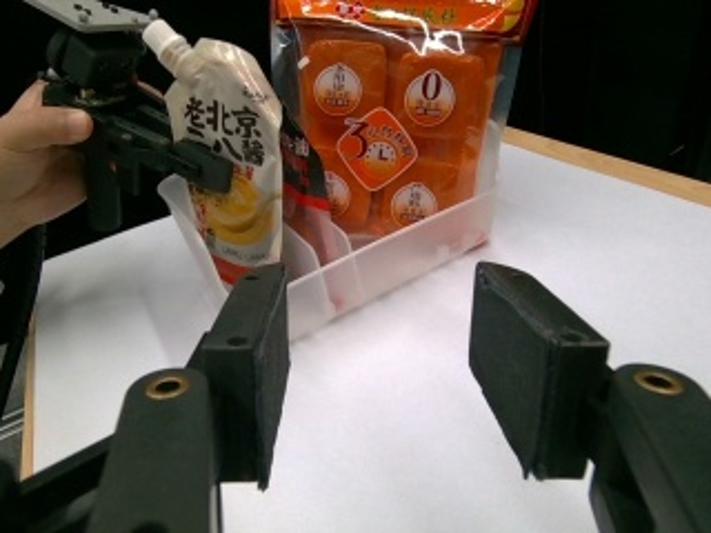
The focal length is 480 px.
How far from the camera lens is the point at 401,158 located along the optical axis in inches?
14.40

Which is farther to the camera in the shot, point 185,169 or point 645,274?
point 645,274

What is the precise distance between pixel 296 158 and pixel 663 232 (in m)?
0.284

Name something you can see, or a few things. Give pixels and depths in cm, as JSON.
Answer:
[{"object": "pouch", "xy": [225, 143], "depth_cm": 29.3}]

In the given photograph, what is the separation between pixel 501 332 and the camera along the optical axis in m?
0.091

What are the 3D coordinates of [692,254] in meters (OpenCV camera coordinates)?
(0.238, -0.009, 0.348)

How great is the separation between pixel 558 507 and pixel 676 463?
19.1 cm

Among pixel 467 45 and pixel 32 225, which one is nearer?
pixel 467 45

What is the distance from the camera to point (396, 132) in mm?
360

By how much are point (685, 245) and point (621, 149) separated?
136.9cm

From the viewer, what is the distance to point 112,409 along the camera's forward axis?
300 mm

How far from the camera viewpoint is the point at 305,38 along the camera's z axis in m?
0.350

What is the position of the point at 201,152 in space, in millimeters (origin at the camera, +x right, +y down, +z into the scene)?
(-97, -72, 300)

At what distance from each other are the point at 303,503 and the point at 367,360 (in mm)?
97

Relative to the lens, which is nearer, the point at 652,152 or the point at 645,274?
the point at 645,274

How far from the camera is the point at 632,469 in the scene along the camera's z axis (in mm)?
61

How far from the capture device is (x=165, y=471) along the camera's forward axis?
0.052 meters

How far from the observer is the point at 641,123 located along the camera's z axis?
146.6 centimetres
